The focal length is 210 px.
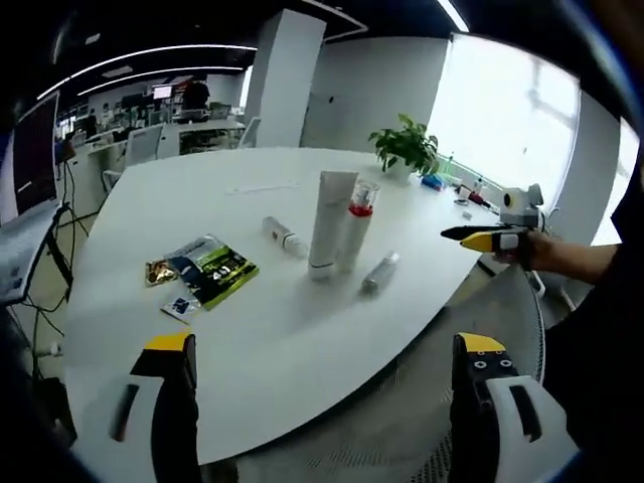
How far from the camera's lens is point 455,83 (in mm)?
1648

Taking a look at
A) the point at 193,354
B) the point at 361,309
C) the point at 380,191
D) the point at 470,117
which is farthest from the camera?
the point at 470,117

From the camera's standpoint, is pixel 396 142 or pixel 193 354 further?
pixel 396 142

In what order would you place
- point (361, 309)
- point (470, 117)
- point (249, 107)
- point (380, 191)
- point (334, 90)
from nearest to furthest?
point (361, 309) < point (380, 191) < point (470, 117) < point (249, 107) < point (334, 90)

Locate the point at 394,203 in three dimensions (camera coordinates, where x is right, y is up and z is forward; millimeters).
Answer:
(256, 138, 754)

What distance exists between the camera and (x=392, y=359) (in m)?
0.260

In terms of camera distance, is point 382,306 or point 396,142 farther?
point 396,142

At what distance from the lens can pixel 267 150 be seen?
1.088m

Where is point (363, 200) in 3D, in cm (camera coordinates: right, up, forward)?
(5.9, 6.2, 32.3)

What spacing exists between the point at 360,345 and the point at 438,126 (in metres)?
2.685

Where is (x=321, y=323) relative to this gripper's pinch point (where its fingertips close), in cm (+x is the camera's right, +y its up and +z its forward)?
(-0.4, -6.9, 16.7)

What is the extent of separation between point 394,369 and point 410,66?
3.243 meters

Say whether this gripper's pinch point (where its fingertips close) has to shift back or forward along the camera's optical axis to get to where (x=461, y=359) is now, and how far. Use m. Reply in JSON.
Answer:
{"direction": "back", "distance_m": 0.048}

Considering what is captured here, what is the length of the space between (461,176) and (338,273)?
2.336 meters

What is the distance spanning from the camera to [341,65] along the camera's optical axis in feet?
9.024

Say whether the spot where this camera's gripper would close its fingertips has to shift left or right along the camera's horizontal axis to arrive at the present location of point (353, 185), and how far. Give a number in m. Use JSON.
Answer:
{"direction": "right", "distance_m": 0.041}

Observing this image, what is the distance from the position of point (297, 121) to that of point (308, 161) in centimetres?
234.9

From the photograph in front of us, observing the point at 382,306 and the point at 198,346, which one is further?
the point at 382,306

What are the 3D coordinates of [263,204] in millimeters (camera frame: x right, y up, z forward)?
(-169, 97, 551)

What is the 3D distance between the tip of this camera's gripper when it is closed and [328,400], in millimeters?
156

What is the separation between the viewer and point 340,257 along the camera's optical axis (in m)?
0.379

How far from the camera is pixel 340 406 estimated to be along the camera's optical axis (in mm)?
200

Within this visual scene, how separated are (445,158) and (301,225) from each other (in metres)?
2.375

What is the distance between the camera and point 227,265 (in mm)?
344

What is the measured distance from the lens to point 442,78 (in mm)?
1746

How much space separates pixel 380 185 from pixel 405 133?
0.359m

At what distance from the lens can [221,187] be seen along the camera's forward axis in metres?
0.598
